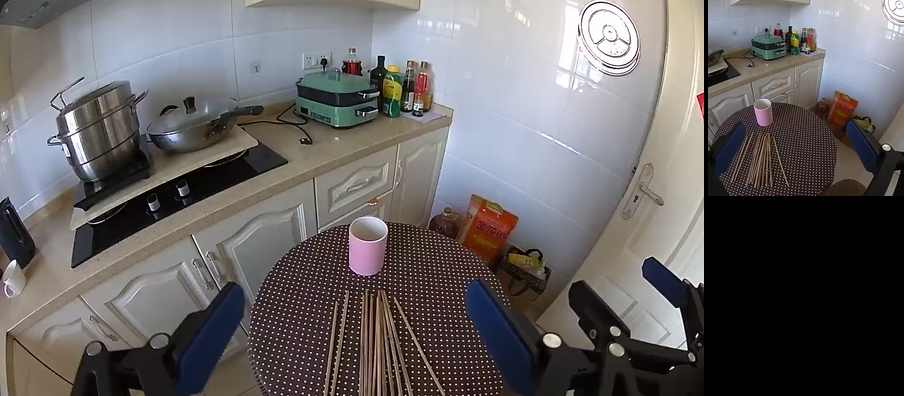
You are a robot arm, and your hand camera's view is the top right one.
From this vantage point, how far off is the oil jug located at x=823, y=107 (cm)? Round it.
146 cm
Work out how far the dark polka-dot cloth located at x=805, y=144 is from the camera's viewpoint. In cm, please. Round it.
49 cm
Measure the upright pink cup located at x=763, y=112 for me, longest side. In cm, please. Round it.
13 cm
